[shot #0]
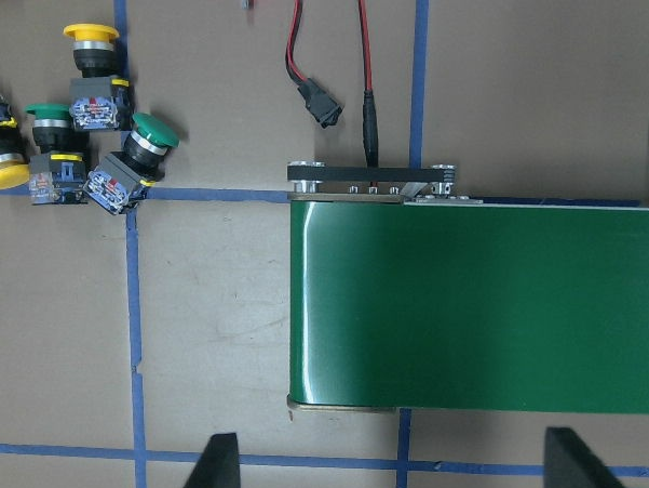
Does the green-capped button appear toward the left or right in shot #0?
left
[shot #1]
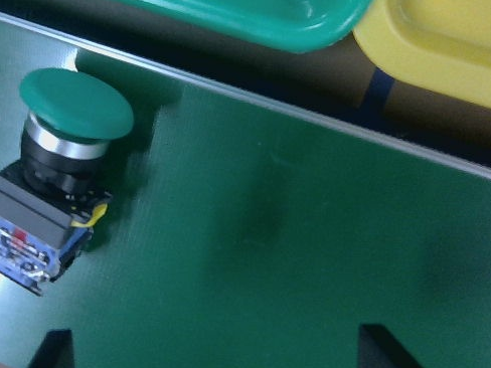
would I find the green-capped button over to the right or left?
left
